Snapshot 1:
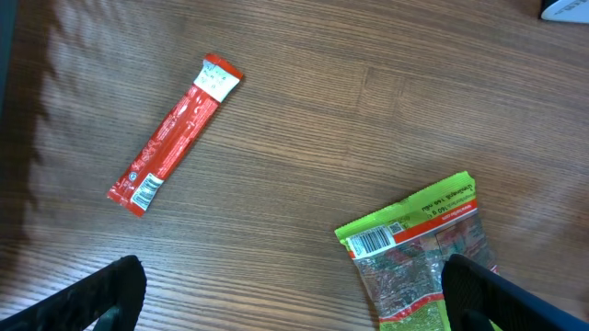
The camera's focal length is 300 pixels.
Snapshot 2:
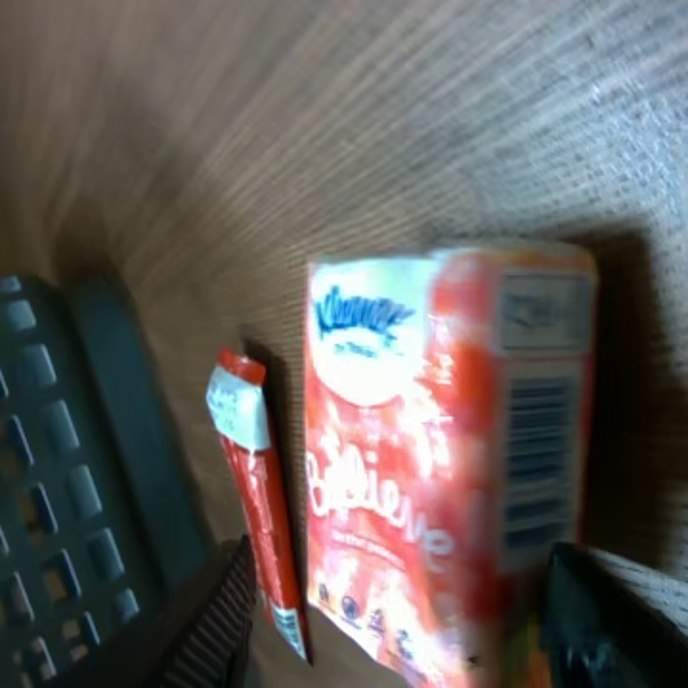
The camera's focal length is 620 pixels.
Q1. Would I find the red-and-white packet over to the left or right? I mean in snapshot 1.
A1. left

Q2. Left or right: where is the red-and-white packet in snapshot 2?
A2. left

